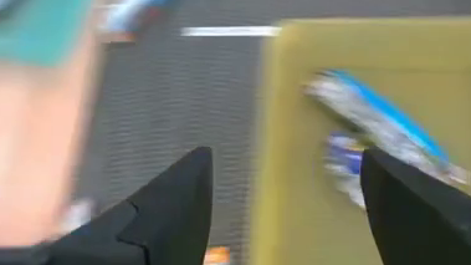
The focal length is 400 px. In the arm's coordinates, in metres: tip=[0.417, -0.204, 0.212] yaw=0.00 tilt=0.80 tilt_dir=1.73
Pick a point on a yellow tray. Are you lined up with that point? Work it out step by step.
Yellow tray: pixel (464, 69)
Going straight down, the gripper lands at: (307, 250)
Gap right in the picture ≈ 0.126 m
Gap up in the picture ≈ 0.126 m
Picture right, in the arm's axes = (cos(yaw), sin(yaw)) = (cos(0.00), sin(0.00)) = (1.000, 0.000)
Picture up, in the arm's axes = (-sin(yaw), cos(yaw)) = (0.000, 1.000)
Move = gap right × picture right + gap up × picture up = 0.126 × (1.000, 0.000) + 0.126 × (0.000, 1.000) = (0.126, 0.126) m
Target = tip + move = (0.417, -0.204) + (0.126, 0.126) = (0.543, -0.078) m
Length of the move = √(0.126² + 0.126²) = 0.178 m
Lined up (within 0.02 m)? 0.178 ≥ 0.02, so no
